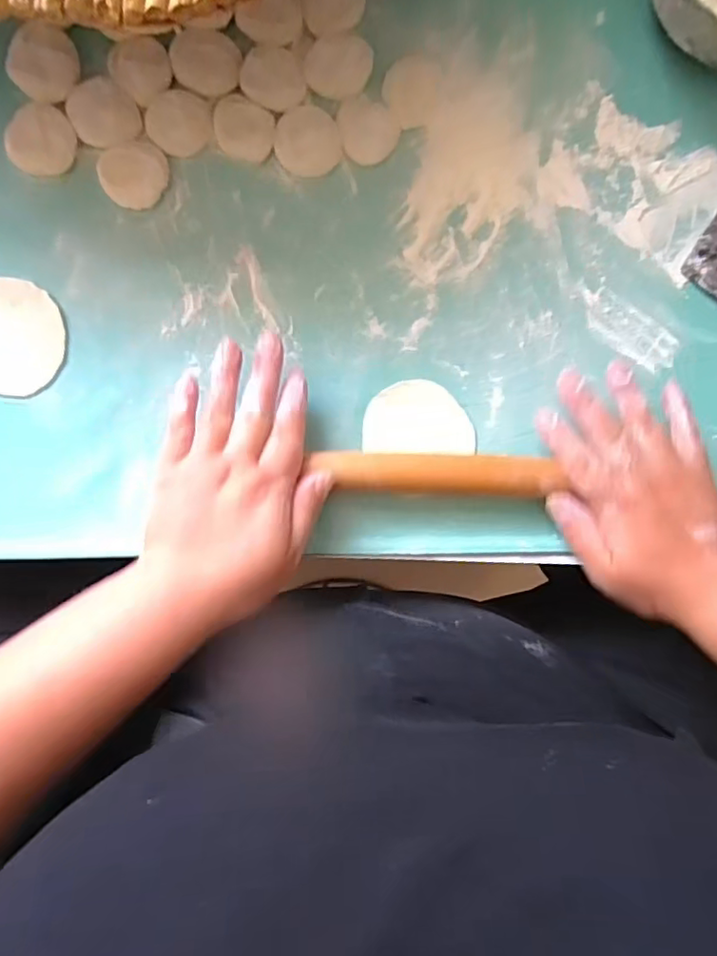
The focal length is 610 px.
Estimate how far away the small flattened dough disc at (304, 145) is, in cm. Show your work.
Edge pixels: (308, 103), (308, 178)
Real span: about 4.4 cm
Span in the image = 178 - 103 = 75 px
Distance = focal length * real span / span in the image = 610 * 4.4 / 75 = 35.8 cm
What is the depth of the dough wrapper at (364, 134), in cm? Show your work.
Edge pixels: (363, 93), (363, 166)
Real span: about 4.4 cm
Span in the image = 166 - 93 = 73 px
Distance = focal length * real span / span in the image = 610 * 4.4 / 73 = 36.8 cm
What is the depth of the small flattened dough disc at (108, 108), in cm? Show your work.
Edge pixels: (85, 79), (120, 145)
Real span: about 4.3 cm
Span in the image = sqrt((120 - 85)^2 + (145 - 79)^2) = 75 px
Distance = focal length * real span / span in the image = 610 * 4.3 / 75 = 35.0 cm
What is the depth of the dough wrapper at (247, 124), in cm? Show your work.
Edge pixels: (243, 96), (244, 162)
Real span: about 3.8 cm
Span in the image = sqrt((244 - 243)^2 + (162 - 96)^2) = 66 px
Distance = focal length * real span / span in the image = 610 * 3.8 / 66 = 35.1 cm
